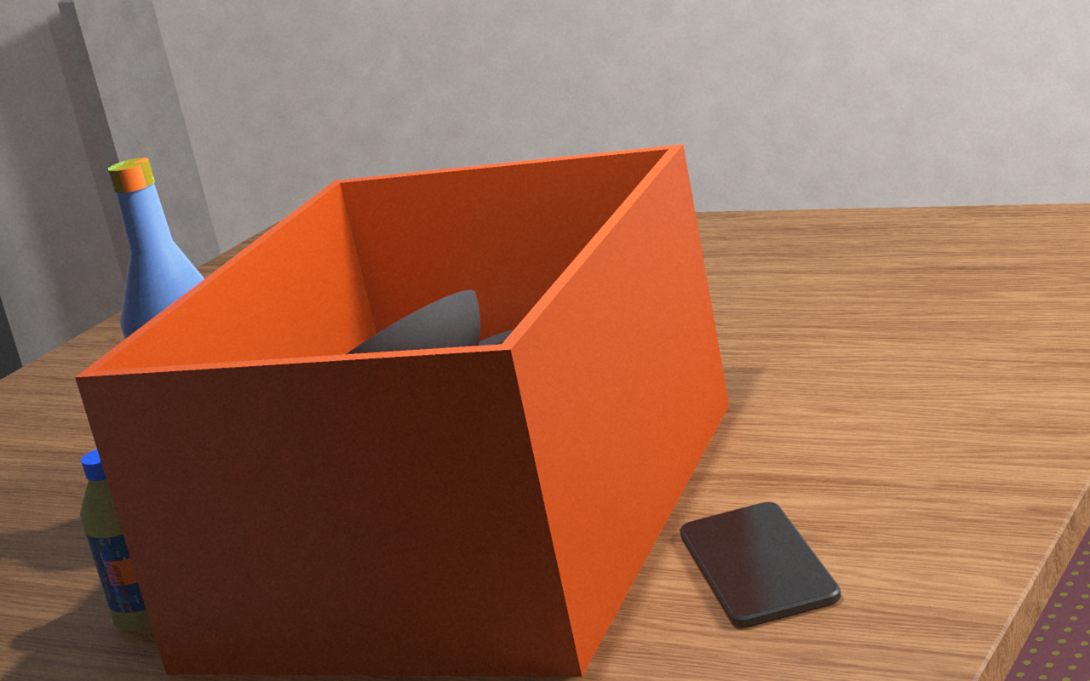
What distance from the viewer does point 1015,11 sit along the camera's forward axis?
3365mm

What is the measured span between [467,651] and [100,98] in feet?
9.08

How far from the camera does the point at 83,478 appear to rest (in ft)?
5.30

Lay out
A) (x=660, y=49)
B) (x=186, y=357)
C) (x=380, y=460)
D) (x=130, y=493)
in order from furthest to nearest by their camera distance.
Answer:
(x=660, y=49) > (x=186, y=357) > (x=130, y=493) > (x=380, y=460)

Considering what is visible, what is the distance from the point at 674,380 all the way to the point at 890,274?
41.6 cm

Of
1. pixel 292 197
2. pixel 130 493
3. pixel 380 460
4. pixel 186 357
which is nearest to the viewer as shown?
pixel 380 460

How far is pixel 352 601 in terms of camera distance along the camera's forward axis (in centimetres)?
117.5

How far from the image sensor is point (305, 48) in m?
3.78

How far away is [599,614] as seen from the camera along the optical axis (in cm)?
117.8

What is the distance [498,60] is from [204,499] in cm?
258.0

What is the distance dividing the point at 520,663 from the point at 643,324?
0.884 feet

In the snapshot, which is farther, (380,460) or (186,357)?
(186,357)

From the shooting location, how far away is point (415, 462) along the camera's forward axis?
3.667ft

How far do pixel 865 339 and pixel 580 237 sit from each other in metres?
0.28

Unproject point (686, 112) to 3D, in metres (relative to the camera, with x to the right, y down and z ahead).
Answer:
(0.277, -0.444, 3.609)

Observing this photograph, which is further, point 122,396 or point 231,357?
point 231,357

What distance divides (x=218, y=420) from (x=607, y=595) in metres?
0.27

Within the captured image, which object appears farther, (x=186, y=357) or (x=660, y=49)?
(x=660, y=49)

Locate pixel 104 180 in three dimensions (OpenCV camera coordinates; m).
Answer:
(-0.959, -0.348, 4.027)

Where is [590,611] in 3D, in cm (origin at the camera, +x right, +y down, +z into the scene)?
(2.9, 17.0, 116.2)

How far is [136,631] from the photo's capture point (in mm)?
1320

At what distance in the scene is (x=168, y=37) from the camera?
3.85 m

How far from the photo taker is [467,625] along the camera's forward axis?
1153 millimetres
